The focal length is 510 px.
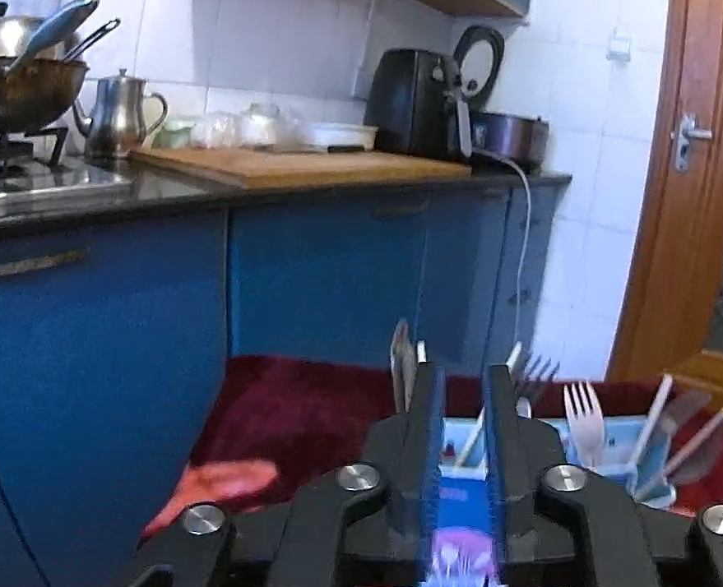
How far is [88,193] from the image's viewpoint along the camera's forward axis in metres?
0.502

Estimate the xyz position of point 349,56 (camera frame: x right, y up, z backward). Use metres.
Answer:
(-0.055, 0.675, -1.353)

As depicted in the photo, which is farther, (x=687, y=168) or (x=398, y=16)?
(x=398, y=16)

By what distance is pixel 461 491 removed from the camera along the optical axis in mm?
268

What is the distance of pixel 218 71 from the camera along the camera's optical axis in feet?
3.535

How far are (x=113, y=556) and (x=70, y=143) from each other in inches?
29.00

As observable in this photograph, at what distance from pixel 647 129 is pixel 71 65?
4.914ft

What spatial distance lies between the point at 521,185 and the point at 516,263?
0.249 meters

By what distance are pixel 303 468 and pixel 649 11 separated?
1585 mm

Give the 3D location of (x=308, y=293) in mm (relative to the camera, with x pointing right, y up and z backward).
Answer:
(-85, 0, -799)

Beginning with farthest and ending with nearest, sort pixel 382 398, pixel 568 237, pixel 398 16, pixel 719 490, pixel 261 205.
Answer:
pixel 568 237 → pixel 398 16 → pixel 261 205 → pixel 382 398 → pixel 719 490

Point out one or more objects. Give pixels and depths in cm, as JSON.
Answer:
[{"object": "box", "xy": [618, 437], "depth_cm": 32.7}, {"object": "white fork", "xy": [581, 411], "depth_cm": 32.5}]

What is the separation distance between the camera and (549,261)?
1629 mm

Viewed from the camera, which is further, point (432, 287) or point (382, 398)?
point (432, 287)

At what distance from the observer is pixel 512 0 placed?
1359 mm

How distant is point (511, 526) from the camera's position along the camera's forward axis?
7.0 centimetres

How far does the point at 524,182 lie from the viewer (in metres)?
1.235

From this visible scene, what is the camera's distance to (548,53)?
1465mm
